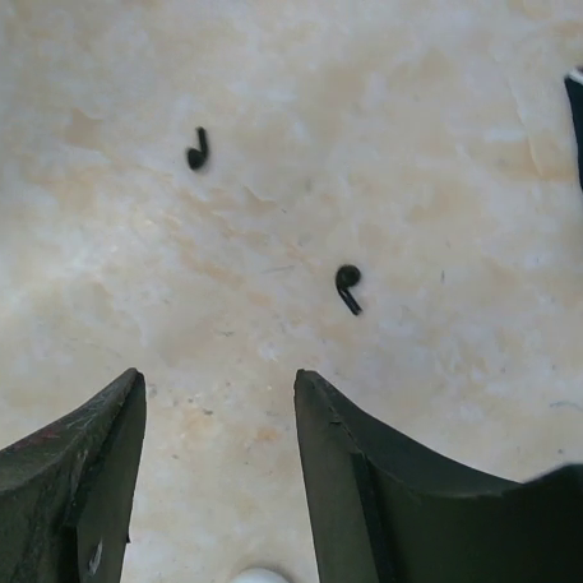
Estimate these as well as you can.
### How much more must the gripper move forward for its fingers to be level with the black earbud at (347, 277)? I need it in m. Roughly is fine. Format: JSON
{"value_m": 0.14}

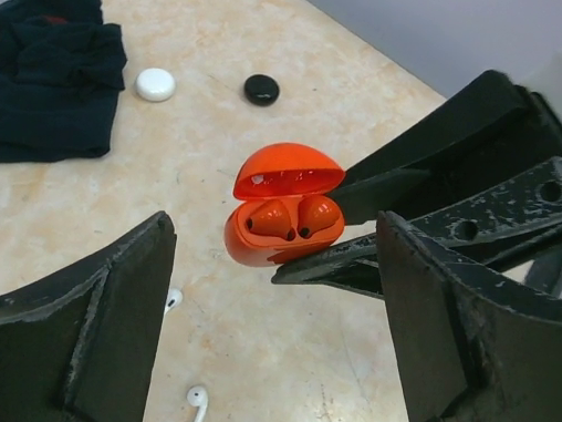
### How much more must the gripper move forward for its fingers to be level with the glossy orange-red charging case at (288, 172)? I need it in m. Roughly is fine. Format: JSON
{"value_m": 0.02}

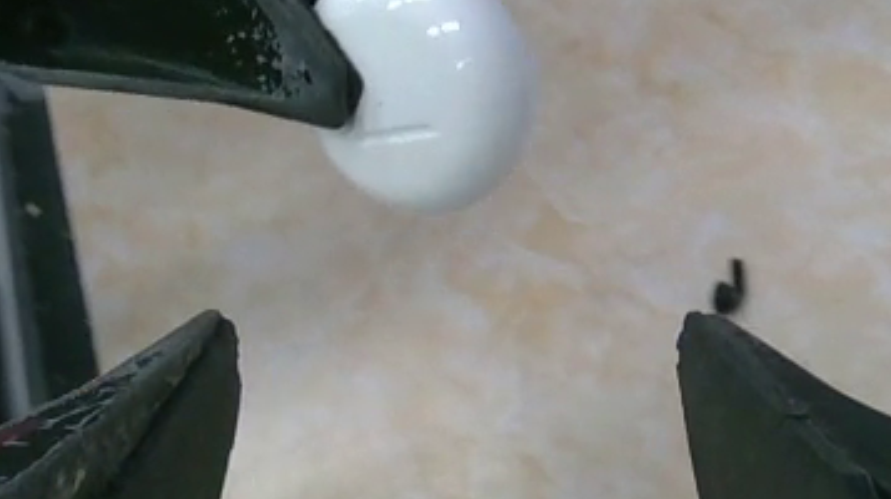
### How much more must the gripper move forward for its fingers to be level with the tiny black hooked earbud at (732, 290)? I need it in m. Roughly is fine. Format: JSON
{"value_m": 0.18}

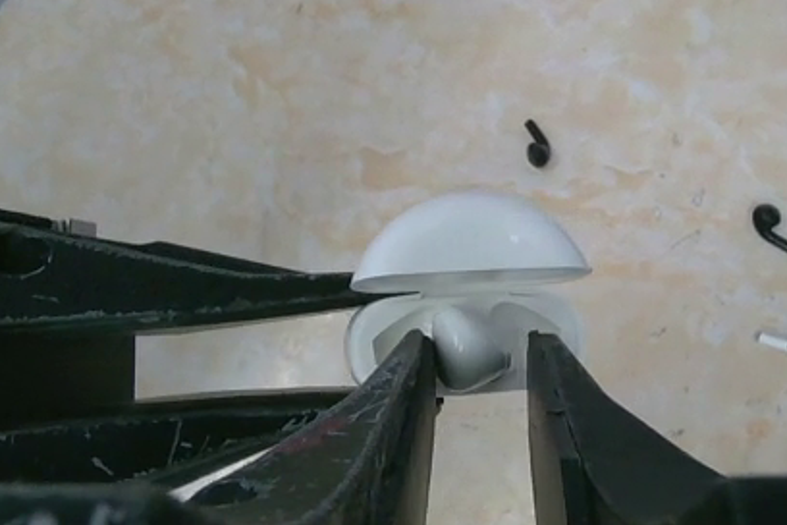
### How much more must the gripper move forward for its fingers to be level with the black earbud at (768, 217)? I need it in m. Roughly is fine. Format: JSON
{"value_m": 0.20}

